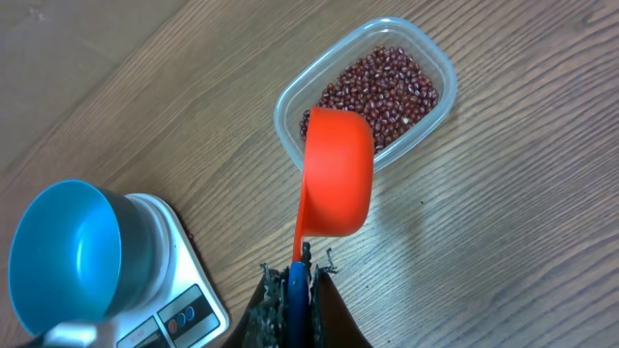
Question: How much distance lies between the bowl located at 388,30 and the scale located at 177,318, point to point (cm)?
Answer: 38.6

